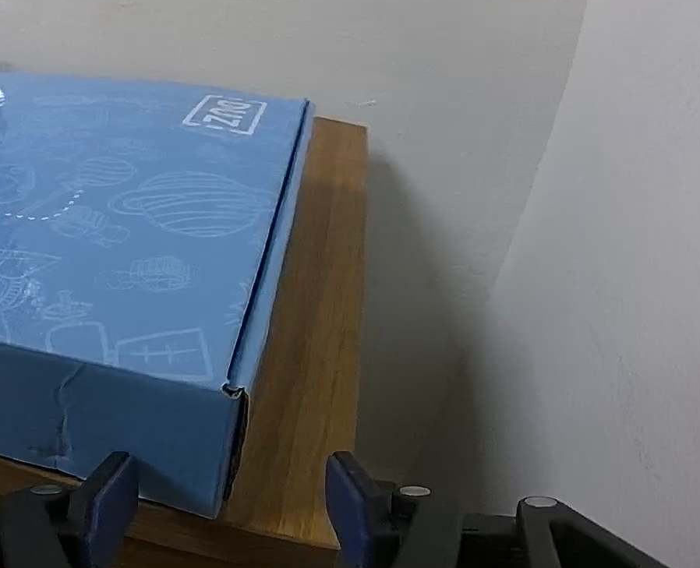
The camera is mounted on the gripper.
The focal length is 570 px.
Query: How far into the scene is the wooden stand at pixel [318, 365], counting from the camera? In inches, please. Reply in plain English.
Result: Looking through the camera, the wooden stand at pixel [318, 365] is about 9.8 in away.
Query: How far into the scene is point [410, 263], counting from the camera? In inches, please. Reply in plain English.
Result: Looking through the camera, point [410, 263] is about 24.3 in away.
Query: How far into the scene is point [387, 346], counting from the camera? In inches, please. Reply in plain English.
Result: Looking through the camera, point [387, 346] is about 26.6 in away.
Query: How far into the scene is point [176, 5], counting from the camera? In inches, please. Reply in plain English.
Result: Looking through the camera, point [176, 5] is about 19.2 in away.
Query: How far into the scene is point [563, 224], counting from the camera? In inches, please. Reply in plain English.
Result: Looking through the camera, point [563, 224] is about 18.6 in away.
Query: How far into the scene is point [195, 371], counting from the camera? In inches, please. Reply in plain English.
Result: Looking through the camera, point [195, 371] is about 5.6 in away.
